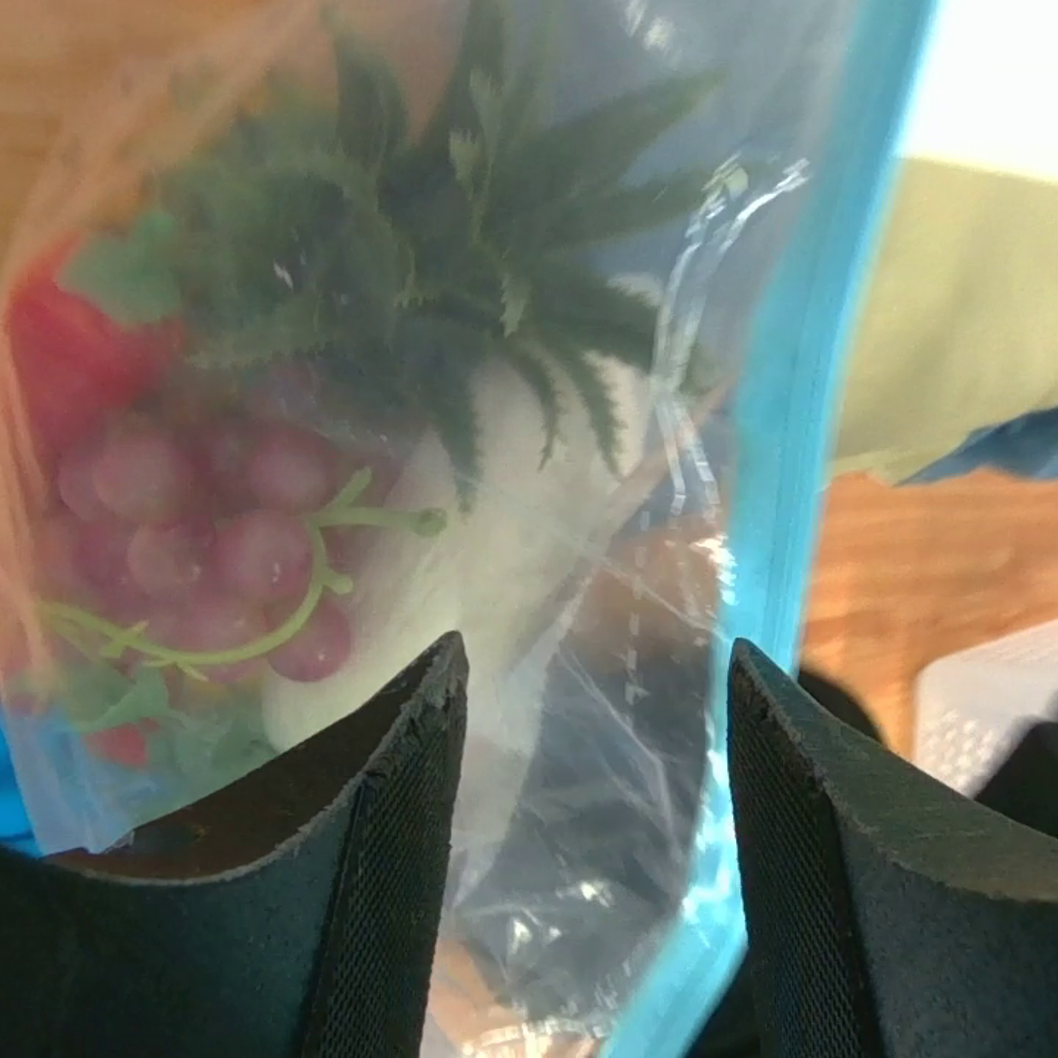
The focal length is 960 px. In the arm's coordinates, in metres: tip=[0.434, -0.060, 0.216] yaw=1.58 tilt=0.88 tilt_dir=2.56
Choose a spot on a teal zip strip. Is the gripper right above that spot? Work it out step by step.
Teal zip strip: at (695, 964)
Spot straight below the gripper: (256, 502)
Gap right in the image: about 0.027 m
Gap up in the image: about -0.067 m
Image right, in the arm's axes = (cos(yaw), sin(yaw)) = (cos(1.58), sin(1.58)) = (-0.009, 1.000)
Image up, in the arm's axes = (-sin(yaw), cos(yaw)) = (-1.000, -0.009)
Move = gap right * image right + gap up * image up = 0.027 * (-0.009, 1.000) + (-0.067) * (-1.000, -0.009) = (0.067, 0.028) m
Goal = tip + move = (0.434, -0.060) + (0.067, 0.028) = (0.501, -0.032) m
Distance to move = sqrt(0.067^2 + 0.028^2) = 0.073 m
Lined up (within 0.02 m)? 0.073 >= 0.02, so no
